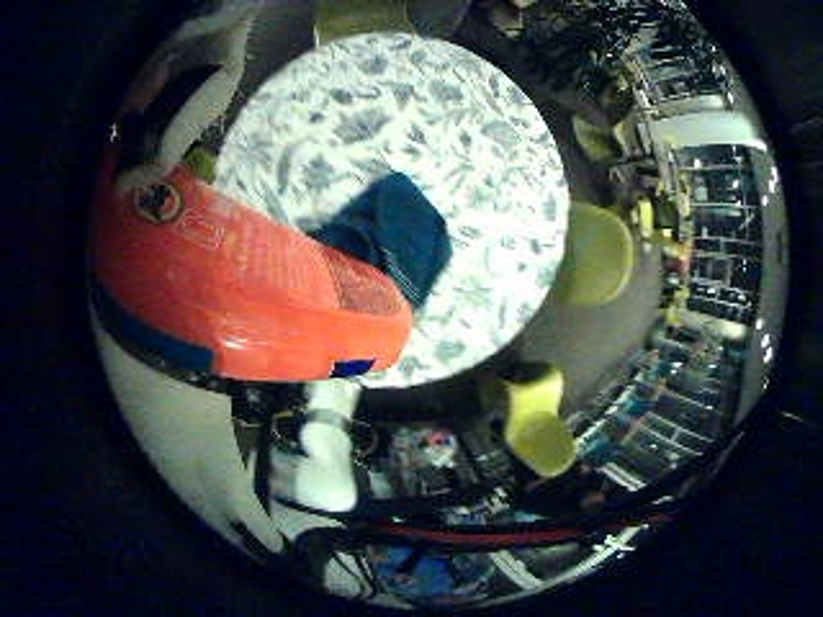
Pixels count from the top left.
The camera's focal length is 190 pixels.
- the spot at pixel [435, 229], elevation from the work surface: 2.8 in
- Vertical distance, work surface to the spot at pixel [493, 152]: 0.0 in
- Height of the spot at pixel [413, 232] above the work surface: 2.6 in
